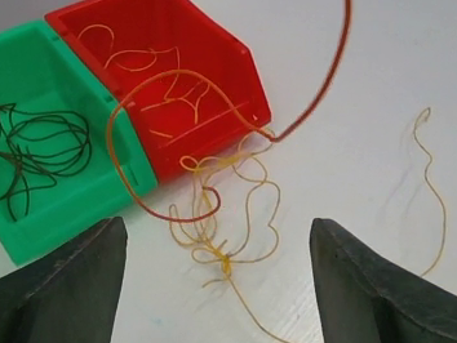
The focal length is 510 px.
**Question:** How far forward, along the gripper's axis, is the glossy plastic red bin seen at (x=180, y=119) from the tips of the jaws? [cm]
**Answer:** 25.4 cm

**Question:** Where does the glossy plastic red bin sit laterally compared with the fingertips? [cm]
**Answer:** 4.7 cm left

